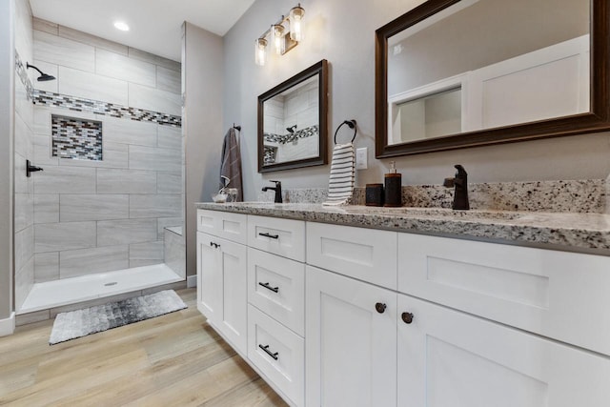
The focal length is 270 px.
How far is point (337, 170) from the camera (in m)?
1.464
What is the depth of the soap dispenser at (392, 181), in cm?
122.3
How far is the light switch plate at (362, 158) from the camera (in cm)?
144.0
